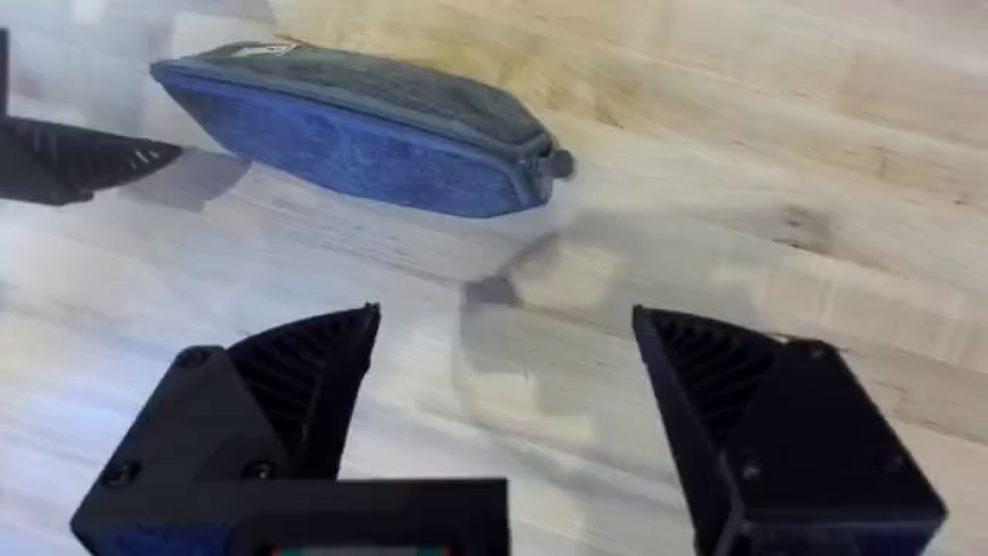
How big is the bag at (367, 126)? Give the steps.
Real size ~ 25.4 cm
Opposite edges: (159, 83), (572, 169)
Apparent size = sqrt((572 - 159)**2 + (169 - 83)**2) = 422 px
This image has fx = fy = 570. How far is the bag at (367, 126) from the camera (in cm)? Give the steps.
Distance from the camera = focal length * real size / apparent size = 570 * 25.4 / 422 = 34.3 cm
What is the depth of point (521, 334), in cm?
39.6
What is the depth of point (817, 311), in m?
0.379
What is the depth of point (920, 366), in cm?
37.6
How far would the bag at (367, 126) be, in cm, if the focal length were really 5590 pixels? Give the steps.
Distance from the camera = focal length * real size / apparent size = 5590 * 25.4 / 422 = 336.5 cm
